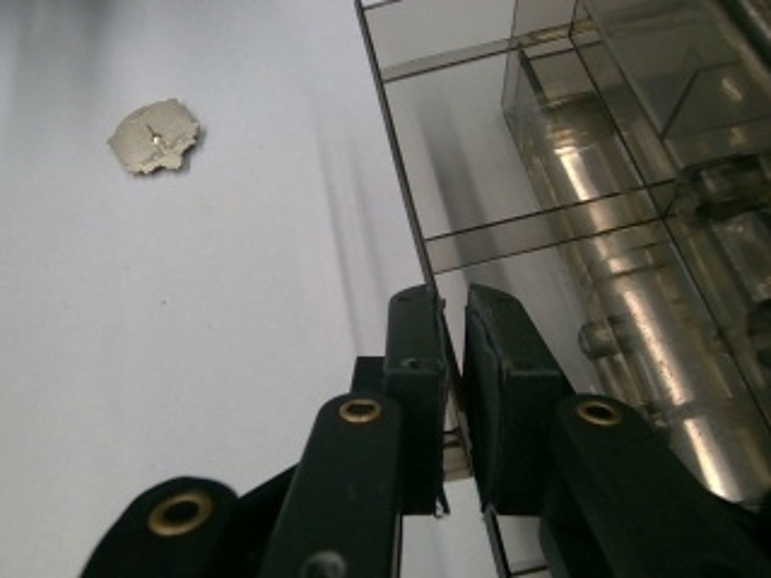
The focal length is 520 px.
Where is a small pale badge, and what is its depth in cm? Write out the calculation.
Position in the image: (155, 138)
Edge pixels: (126, 169), (187, 108)
Size in pixels = sqrt((187 - 126)^2 + (169 - 108)^2) = 86 px
Physical size ≈ 3.6 cm
Distance = focal length * physical size / size in pixels = 520 * 3.6 / 86 = 21.8 cm
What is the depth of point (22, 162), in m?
0.221
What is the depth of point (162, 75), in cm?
23.6
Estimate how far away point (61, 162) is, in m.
0.219
